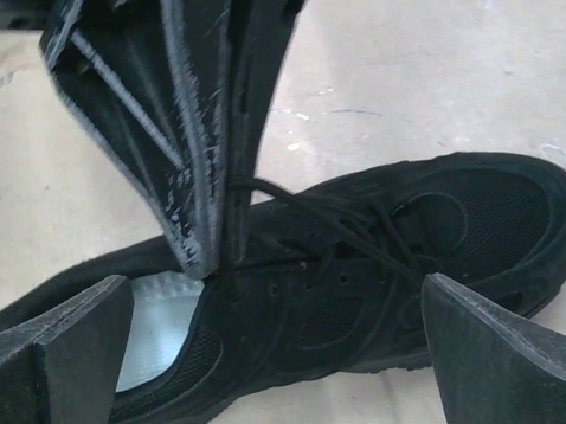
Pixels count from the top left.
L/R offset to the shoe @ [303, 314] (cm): right: 1
